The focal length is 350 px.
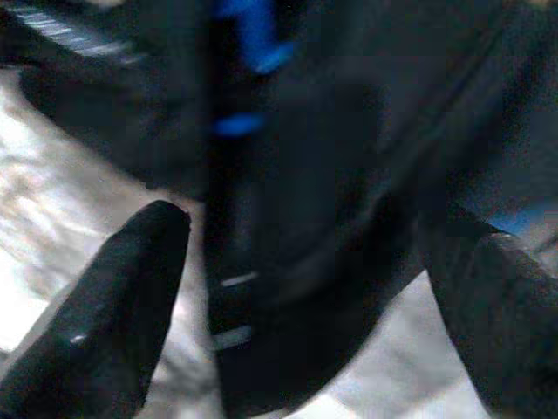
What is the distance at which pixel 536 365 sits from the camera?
5.5 cm

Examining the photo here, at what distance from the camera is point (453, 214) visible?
0.269 feet

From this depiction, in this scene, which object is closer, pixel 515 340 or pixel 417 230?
pixel 515 340

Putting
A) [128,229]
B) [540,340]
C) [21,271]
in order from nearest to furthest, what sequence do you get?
[540,340]
[128,229]
[21,271]

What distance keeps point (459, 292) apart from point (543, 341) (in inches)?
0.90

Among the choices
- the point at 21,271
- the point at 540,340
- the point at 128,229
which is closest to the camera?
the point at 540,340

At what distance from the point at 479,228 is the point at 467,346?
0.081ft

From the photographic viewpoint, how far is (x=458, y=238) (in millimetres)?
75

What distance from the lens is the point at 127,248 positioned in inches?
2.62

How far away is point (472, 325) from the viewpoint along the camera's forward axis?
7.2cm

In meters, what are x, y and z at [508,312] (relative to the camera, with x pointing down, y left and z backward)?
(0.019, -0.040, -0.061)

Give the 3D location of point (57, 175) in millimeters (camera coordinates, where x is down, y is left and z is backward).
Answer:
(-83, 635, -978)

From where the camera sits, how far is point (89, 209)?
937mm

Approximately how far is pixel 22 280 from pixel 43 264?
54 millimetres

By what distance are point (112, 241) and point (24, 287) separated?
964 mm

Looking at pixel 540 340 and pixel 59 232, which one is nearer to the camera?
pixel 540 340

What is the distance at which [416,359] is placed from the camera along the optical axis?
0.878 meters

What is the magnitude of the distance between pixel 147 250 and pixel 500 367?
69mm

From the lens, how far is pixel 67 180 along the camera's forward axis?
3.196 feet

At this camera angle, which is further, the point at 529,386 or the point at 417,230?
the point at 417,230

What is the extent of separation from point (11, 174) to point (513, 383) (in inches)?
47.35

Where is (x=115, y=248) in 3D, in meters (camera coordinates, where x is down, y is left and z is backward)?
(0.008, 0.032, -0.067)

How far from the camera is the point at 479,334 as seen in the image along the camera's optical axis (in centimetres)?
6.9
